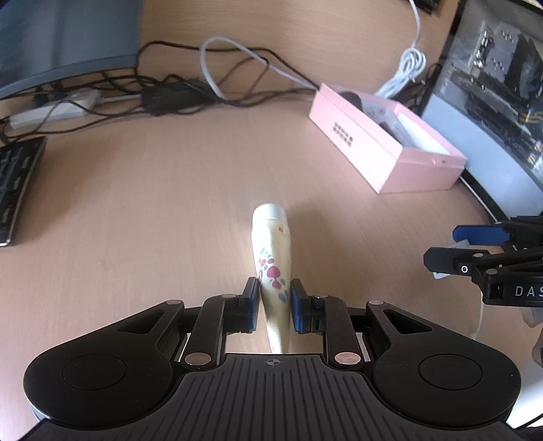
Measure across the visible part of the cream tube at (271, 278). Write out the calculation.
Real size: about 1.7 cm
Endpoints: (259, 280), (290, 277)
Size in the image = sqrt((290 - 259)^2 + (280 - 277)^2) = 31 px
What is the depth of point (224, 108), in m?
0.368
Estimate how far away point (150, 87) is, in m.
0.314
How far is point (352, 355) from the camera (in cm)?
6.1
